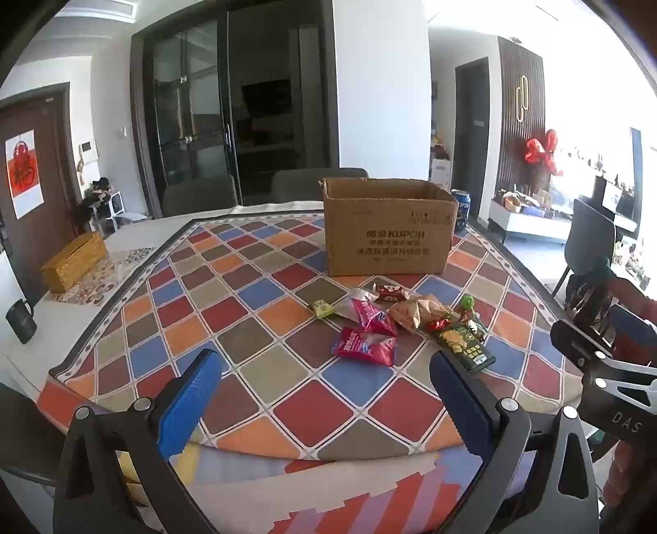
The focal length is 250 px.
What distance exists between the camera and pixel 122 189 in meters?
1.523

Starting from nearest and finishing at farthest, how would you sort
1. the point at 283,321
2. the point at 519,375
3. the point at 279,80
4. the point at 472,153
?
the point at 519,375
the point at 283,321
the point at 279,80
the point at 472,153

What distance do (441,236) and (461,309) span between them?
13.2 centimetres

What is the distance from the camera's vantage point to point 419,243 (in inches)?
16.57

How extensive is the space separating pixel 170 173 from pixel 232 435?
2.082 m

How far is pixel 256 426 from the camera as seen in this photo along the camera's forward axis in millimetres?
234

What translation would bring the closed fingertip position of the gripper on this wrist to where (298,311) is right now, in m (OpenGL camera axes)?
(-0.042, -0.016, -0.261)

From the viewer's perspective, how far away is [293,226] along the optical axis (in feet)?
2.249

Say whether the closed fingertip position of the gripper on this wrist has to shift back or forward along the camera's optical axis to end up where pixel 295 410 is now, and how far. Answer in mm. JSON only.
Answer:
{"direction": "forward", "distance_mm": 123}

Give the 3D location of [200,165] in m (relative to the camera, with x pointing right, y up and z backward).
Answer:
(-0.944, 0.863, -1.599)

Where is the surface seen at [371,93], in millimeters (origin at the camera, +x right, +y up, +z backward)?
(277, 1129, -1206)

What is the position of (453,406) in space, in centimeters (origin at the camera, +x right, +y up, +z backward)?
(4.9, -4.9, -7.9)

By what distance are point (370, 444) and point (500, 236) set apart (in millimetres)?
2696

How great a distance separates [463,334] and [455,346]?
0.030m

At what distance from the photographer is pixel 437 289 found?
42.4 cm

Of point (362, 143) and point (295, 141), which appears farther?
point (295, 141)

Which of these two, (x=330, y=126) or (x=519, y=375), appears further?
(x=330, y=126)

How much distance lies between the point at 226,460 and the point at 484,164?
11.243 ft

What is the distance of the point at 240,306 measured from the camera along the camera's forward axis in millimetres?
406

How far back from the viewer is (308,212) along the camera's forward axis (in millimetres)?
774

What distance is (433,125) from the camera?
3428 mm

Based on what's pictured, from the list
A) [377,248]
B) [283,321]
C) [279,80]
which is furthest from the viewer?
[279,80]

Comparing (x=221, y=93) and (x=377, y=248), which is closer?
(x=377, y=248)

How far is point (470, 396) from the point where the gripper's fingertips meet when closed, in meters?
0.079

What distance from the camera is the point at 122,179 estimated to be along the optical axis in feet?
4.836

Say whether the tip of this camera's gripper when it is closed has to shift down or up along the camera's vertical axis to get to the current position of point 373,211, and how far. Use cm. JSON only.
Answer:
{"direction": "up", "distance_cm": 14.4}

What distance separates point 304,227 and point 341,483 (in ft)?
1.976
